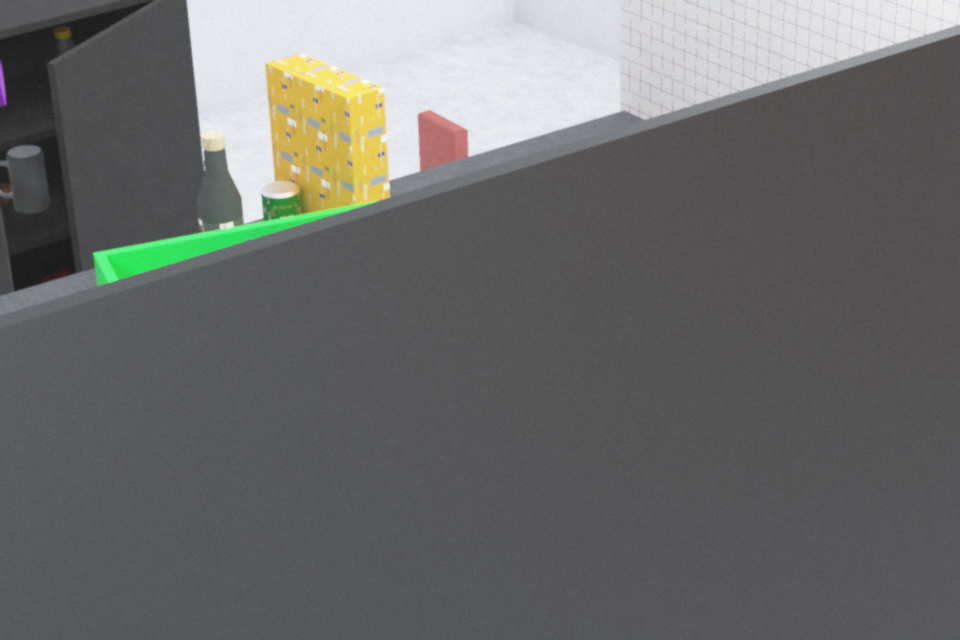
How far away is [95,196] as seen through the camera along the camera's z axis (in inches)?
130.47

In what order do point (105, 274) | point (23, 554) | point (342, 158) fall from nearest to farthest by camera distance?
point (23, 554) → point (105, 274) → point (342, 158)

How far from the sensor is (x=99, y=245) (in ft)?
10.99

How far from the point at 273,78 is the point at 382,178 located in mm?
206

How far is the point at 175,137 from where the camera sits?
3.53m

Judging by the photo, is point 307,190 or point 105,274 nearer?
point 105,274

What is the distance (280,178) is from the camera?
8.762 feet

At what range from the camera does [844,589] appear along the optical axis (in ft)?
7.29

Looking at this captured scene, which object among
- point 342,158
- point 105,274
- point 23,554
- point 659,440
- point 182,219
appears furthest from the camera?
point 182,219

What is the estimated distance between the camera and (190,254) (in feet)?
7.87

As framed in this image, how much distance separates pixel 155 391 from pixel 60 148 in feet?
5.73

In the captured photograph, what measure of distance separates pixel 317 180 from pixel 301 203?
0.06 meters

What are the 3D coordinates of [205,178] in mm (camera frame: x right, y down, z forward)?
(-365, -188, 2550)

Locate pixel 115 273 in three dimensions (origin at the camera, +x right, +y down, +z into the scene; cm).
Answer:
(-45.1, -5.7, 237.3)

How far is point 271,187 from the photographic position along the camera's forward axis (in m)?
2.62

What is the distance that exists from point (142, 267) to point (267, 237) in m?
0.84

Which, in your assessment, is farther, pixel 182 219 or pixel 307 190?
pixel 182 219

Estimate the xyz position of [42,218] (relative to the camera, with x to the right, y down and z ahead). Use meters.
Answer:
(-0.812, -0.188, 3.565)

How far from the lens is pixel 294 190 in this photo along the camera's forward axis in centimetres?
260.6

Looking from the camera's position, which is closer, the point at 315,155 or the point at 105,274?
the point at 105,274

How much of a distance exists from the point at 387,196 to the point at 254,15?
10.517ft

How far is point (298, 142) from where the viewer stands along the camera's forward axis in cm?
260.4

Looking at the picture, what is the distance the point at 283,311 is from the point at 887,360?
0.79 m
